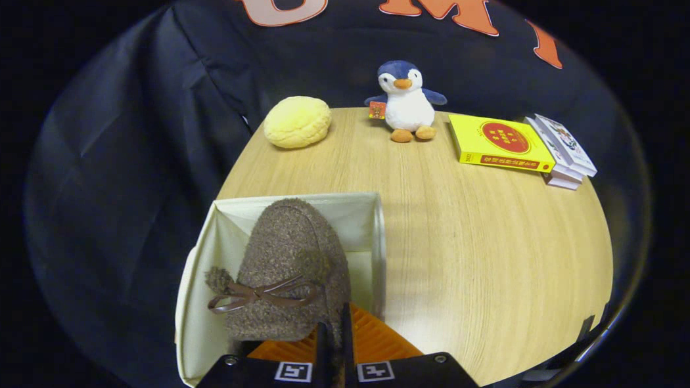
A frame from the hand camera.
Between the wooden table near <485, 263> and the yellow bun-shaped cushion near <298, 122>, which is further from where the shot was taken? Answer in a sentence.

For the yellow bun-shaped cushion near <298, 122> versus the wooden table near <485, 263>, the deeper object is the yellow bun-shaped cushion.

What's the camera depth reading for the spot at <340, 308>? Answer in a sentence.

From where the picture was taken, the spot at <340, 308> is about 11.8 cm away.

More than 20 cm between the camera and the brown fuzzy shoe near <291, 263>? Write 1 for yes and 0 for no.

0

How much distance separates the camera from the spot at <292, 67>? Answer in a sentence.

The camera sees the spot at <292, 67> at a depth of 64.0 cm.

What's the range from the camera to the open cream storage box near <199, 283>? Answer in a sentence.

In this image, the depth of the open cream storage box near <199, 283> is roughly 18.3 cm.

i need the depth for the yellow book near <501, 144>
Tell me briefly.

The depth of the yellow book near <501, 144> is 40.3 cm.

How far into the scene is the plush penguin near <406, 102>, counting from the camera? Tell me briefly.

The depth of the plush penguin near <406, 102> is 44.6 cm.

